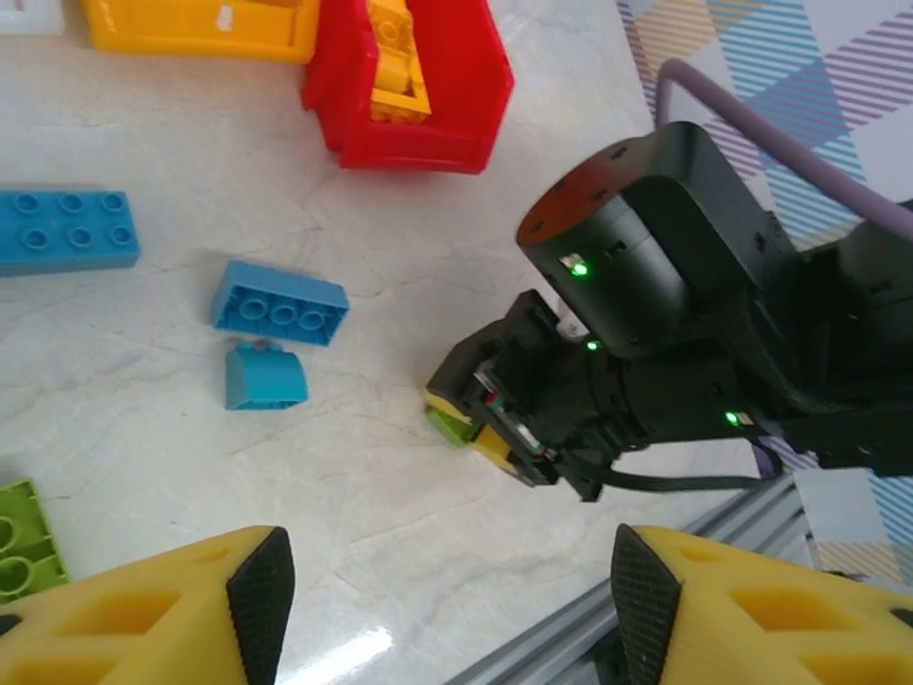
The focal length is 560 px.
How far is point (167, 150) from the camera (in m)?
0.30
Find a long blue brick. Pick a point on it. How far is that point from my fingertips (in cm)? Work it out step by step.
Where the fingertips would meet: at (453, 556), depth ≈ 9.3 cm
Long blue brick: at (52, 231), depth ≈ 23.9 cm
Ahead = object depth - fingertip depth = 23.9 - 9.3 = 14.6 cm
Right of the fingertips ≈ -17.2 cm
Down from the fingertips ≈ -8.4 cm
Straight-line distance = √(ahead² + right² + down²) = √(14.6² + (-17.2)² + (-8.4)²) = 24.1 cm
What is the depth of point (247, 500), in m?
0.28
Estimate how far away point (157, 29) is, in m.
0.27
